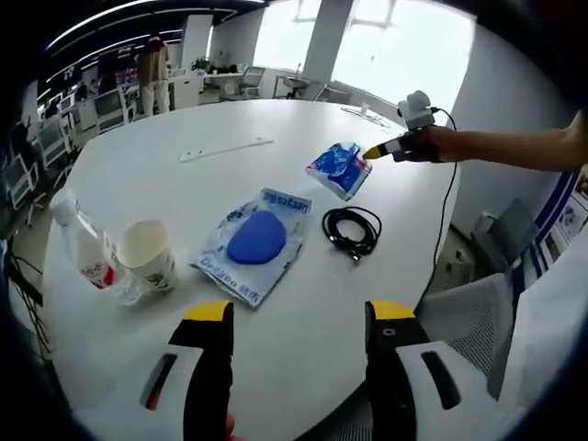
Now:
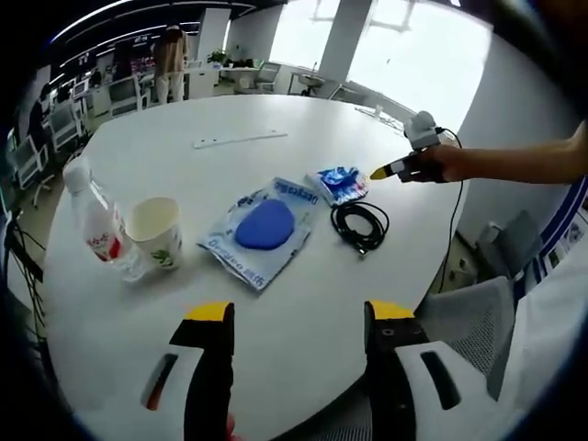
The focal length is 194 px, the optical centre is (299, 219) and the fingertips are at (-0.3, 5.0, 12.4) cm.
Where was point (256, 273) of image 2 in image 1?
[250, 289]
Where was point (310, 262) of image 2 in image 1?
[304, 273]
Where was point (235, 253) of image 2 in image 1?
[228, 270]
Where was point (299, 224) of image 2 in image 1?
[291, 235]
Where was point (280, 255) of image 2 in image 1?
[274, 269]
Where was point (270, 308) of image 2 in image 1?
[267, 322]
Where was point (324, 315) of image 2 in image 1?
[321, 325]
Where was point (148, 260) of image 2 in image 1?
[143, 283]
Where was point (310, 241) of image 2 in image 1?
[302, 251]
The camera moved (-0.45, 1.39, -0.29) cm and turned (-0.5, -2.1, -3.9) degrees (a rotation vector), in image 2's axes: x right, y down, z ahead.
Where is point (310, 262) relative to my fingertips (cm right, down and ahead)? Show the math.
Same point in image 1: (304, 273)
Lens distortion: small
Without the rotation = (304, 273) rotated by (0.5, 2.1, 3.9) degrees = (307, 272)
Parallax in y = 272 − 262 = 10 px
Pixels from centre = 272 − 219 = 53 px
Depth = (focal length × move down − pixels from centre × move ahead) / parallax = (194 × 1.39 − 53 × (-0.29)) / 10 = (269.66 − (-15.37)) / 10 = 285.03 / 10 = 28.5 cm
Right of the camera ≈ 1.5 cm
Down from the camera ≈ 6.5 cm
From the fingertips = (right, down, depth) − fingertips = (1.5, 6.5, 28.5) − (-0.3, 5.0, 12.4) = (1.8, 1.5, 16.1) cm
Is that point where the fingertips would close? no
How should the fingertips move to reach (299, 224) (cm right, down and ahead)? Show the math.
Same point in image 1: (291, 235)
Lens distortion: small
Without the rotation = (291, 235) rotated by (0.5, 2.1, 3.9) degrees = (297, 233)
Parallax in y = 233 − 224 = 9 px, too small to triangulate
Depth ≈ 31.2 cm
Right of the camera = (x − centre x) × depth / focal length = (299 − 299) × 31.2 / 194 = 0.0 cm
Down from the camera = (y − centre y) × depth / focal length = (224 − 219) × 31.2 / 194 = 0.8 cm
From the fingertips = (right, down, depth) − fingertips = (0.0, 0.8, 31.2) − (-0.3, 5.0, 12.4) = (0.3, -4.2, 18.8) cm
Is that point where the fingertips would close? no
